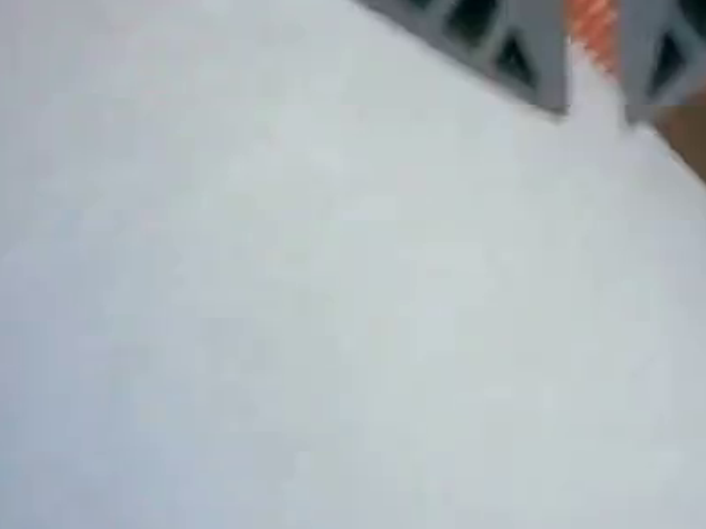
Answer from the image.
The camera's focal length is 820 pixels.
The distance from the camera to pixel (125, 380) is 17 centimeters.
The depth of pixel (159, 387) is 18 centimeters.
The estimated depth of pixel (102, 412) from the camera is 17 centimeters.
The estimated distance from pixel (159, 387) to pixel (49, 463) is 3 centimeters.
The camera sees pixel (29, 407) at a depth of 17 centimeters.
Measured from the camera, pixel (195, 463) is 17 centimeters away.
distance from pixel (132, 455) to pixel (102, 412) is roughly 1 centimeter
